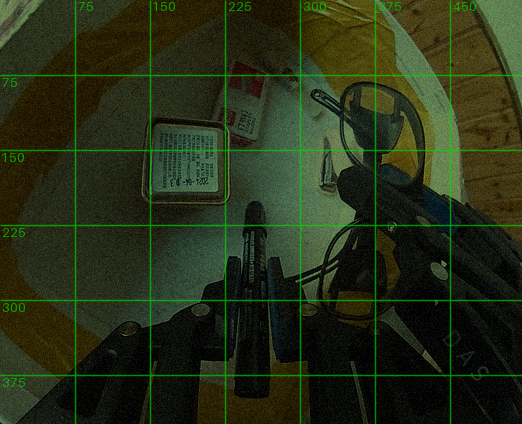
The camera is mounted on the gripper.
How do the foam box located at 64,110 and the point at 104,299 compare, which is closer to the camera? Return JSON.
{"value": "foam box located at 64,110"}
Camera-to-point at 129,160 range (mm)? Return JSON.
{"value_mm": 144}
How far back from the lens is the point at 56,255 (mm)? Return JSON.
{"value_mm": 116}
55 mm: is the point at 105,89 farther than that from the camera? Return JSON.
{"value": true}
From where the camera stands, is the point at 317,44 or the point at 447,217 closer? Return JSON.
{"value": "point at 447,217"}
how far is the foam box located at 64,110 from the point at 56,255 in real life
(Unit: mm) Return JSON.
{"value_mm": 98}
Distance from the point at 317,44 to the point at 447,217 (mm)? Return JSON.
{"value_mm": 190}
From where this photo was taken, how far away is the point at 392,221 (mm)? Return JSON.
{"value_mm": 83}
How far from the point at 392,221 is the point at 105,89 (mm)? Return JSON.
{"value_mm": 170}
